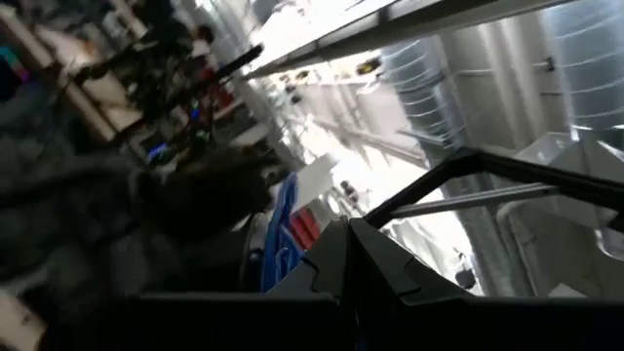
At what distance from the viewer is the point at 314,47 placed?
2.953 m

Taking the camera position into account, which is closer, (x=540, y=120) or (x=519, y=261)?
(x=540, y=120)

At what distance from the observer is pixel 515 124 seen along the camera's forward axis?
7.086 ft

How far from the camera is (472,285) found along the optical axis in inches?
146.05

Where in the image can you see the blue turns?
(283, 239)

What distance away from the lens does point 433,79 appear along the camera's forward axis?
2.475 metres

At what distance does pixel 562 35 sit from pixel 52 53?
2.460 m

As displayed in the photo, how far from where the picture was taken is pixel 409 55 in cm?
240.6

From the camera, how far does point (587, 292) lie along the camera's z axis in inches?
101.36

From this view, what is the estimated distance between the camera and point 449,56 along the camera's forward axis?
246.2 centimetres

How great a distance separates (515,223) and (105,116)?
278.7 centimetres

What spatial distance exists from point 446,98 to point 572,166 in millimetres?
1225

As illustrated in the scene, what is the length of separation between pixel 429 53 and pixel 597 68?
1346 mm

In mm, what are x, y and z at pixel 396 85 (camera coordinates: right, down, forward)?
(691, -778, 2644)

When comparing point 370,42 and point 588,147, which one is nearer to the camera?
point 588,147

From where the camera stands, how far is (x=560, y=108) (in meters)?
1.988

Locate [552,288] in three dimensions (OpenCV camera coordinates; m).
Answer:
(1.919, 0.886, 2.512)

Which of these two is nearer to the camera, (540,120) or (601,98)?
(601,98)
